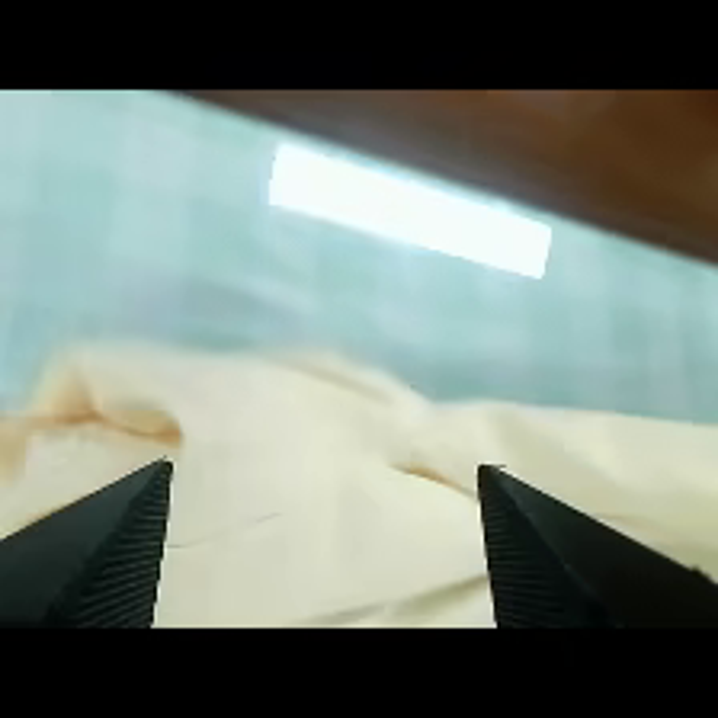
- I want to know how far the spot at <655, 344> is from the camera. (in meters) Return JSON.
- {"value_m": 0.537}
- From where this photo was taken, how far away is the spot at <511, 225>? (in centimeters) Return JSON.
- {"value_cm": 49.3}
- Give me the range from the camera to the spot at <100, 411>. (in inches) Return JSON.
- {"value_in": 13.1}
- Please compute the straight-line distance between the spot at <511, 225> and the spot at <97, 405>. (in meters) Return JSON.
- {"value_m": 0.289}
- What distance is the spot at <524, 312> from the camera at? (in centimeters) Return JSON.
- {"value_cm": 48.2}
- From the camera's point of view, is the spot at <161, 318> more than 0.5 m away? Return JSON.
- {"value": false}
